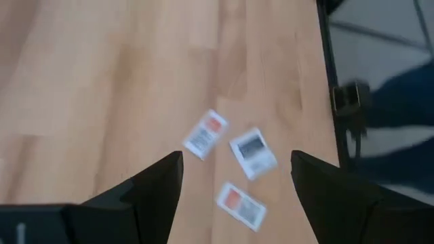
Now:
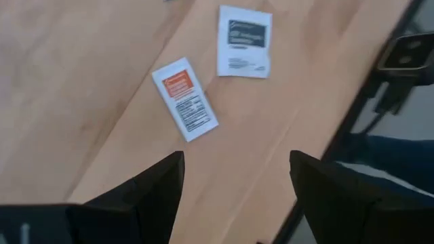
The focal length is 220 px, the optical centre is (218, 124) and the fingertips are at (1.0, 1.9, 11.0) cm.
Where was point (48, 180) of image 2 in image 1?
out of view
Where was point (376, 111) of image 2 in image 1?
[354, 140]
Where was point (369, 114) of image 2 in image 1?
[351, 143]
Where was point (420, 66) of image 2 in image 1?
[357, 103]
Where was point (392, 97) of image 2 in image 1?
[356, 127]
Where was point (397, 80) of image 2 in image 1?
[352, 116]
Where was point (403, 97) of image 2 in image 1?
[362, 125]
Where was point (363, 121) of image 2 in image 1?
[351, 148]
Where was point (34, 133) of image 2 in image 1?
out of view
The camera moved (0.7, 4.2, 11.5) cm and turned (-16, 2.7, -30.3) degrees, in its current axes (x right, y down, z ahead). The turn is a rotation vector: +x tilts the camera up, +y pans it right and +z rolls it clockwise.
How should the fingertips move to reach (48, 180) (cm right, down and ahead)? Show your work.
Same point in image 1: out of view, so can't triangulate
Estimated depth: about 15.8 cm
Right of the camera: about -12.4 cm
Down from the camera: about 4.1 cm
Offset = (right, down, depth) - fingertips = (-12.4, 4.1, 15.8) - (1.0, 1.9, 11.0) = (-13.4, 2.2, 4.8) cm
Would the fingertips close on that exact spot? no
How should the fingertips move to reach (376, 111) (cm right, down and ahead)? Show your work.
Same point in image 1: (354, 140)
Lens distortion: small
Without the rotation = (354, 140) rotated by (16, -2.7, 30.3) degrees = (328, 143)
Shift in x = 328 - 376 = -48 px
Pixels from centre = 328 - 218 = 110 px
Depth = (focal length * move right - pixels from centre * move ahead) / shift = (220 * 0.7 - 110 * 11.5) / (-48) = (154 - 1265) / (-48) = -1111 / (-48) = 23.1 cm
Right of the camera = (x - centre x) * depth / focal length = (376 - 218) * 23.1 / 220 = 16.6 cm
Down from the camera = (y - centre y) * depth / focal length = (111 - 124) * 23.1 / 220 = -1.4 cm
Offset = (right, down, depth) - fingertips = (16.6, -1.4, 23.1) - (1.0, 1.9, 11.0) = (15.6, -3.3, 12.1) cm
Would the fingertips close on that exact spot? no
